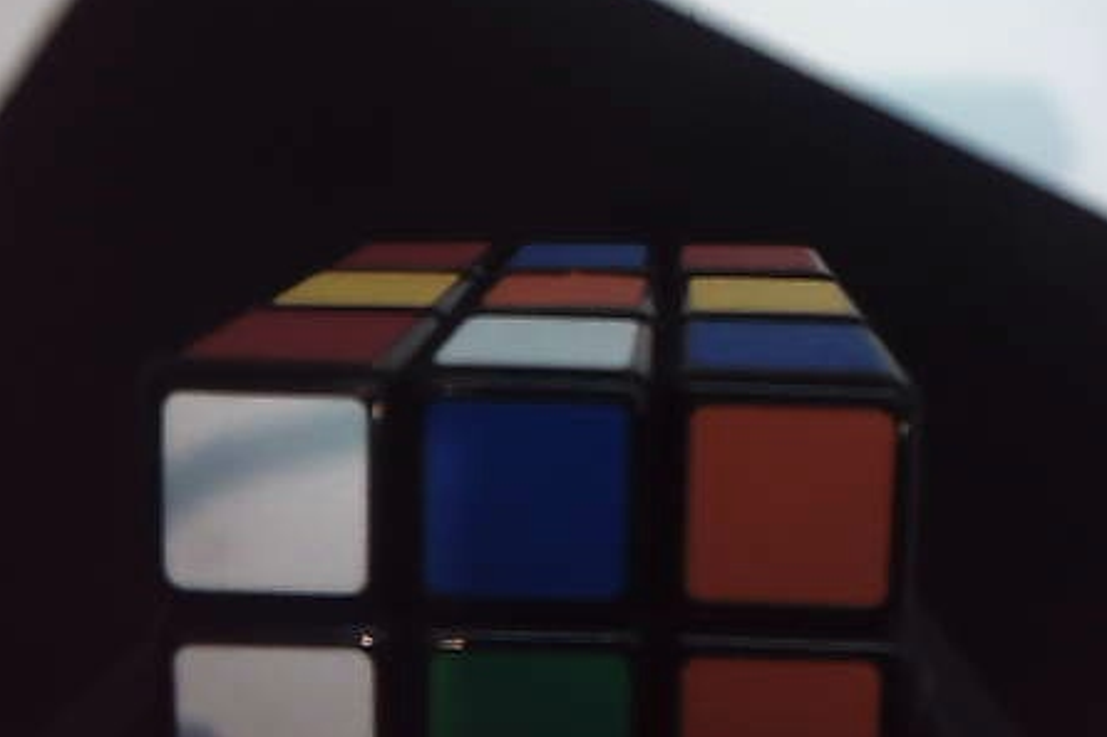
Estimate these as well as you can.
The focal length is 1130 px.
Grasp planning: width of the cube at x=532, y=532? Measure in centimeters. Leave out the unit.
1.5
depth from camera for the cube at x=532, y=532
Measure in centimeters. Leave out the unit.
8.3
